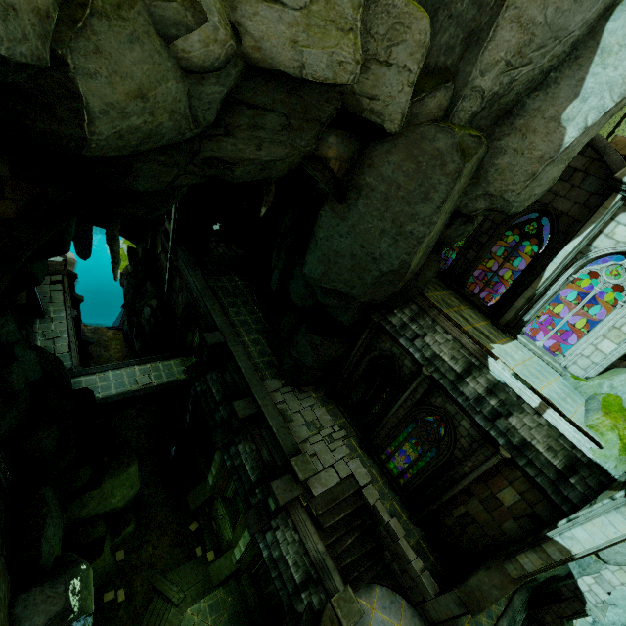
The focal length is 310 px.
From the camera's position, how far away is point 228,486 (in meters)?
17.4

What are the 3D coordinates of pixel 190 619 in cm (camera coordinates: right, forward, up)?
(-607, 1548, -1517)

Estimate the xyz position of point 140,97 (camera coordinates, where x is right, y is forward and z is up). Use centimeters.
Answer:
(-225, 407, 280)

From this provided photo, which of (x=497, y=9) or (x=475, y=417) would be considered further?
(x=475, y=417)

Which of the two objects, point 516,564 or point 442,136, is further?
point 516,564

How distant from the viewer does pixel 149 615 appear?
1561 cm

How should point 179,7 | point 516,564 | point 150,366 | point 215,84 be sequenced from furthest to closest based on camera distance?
point 150,366
point 516,564
point 215,84
point 179,7

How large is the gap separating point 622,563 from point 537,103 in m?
15.3

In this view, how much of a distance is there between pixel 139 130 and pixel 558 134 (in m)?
10.2

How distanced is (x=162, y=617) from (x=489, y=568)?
15580 millimetres

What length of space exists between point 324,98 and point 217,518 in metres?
21.4

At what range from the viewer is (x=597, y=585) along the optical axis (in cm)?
1198

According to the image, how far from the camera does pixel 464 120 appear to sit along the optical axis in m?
8.65

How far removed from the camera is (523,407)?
10680mm

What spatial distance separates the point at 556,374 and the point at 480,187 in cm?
783

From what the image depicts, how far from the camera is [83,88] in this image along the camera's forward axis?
3432 mm

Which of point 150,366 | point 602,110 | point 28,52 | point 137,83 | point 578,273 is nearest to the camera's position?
point 28,52

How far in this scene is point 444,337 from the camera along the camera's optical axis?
12.6 meters

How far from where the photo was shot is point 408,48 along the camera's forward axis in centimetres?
706

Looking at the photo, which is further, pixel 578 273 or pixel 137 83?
pixel 578 273

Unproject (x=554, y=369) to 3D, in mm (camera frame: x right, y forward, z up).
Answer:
(9442, 12258, -2203)

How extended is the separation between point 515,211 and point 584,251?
370 centimetres

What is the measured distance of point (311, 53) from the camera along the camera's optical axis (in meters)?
5.54
